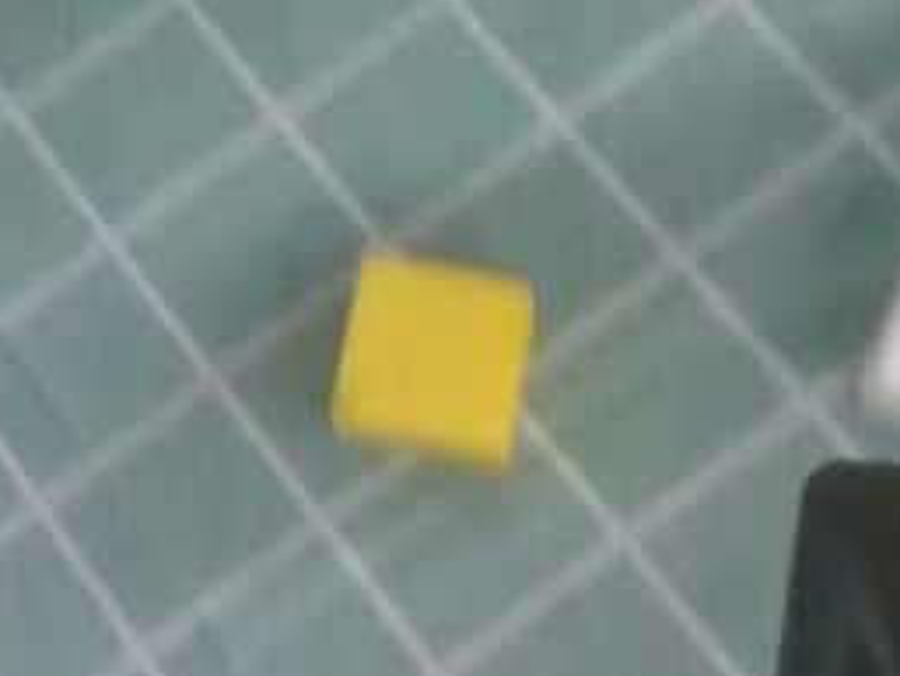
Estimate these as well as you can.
Confirm or deny: the yellow cube is wider than 2.3 inches. Return a boolean.
False
